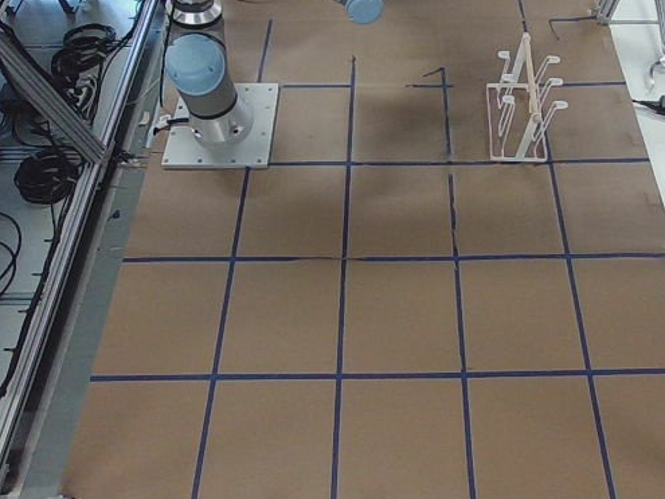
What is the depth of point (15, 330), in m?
1.64
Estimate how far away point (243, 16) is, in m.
1.43
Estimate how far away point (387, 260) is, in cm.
105.7
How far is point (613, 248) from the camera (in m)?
1.07
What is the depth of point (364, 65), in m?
1.33
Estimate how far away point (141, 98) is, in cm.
231.8
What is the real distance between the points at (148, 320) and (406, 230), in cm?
55.8
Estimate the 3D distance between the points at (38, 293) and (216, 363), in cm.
115.2
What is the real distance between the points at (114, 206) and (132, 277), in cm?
118.0
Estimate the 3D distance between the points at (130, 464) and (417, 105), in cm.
95.3
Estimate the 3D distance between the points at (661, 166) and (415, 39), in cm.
72.6
